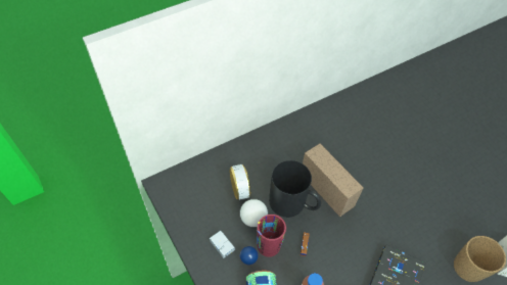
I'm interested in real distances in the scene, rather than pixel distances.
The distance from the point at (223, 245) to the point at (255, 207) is 11.7cm.
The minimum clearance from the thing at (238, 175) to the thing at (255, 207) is 1.2cm.
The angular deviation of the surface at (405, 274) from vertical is 90°.
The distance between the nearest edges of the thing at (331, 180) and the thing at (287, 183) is 3.4cm.
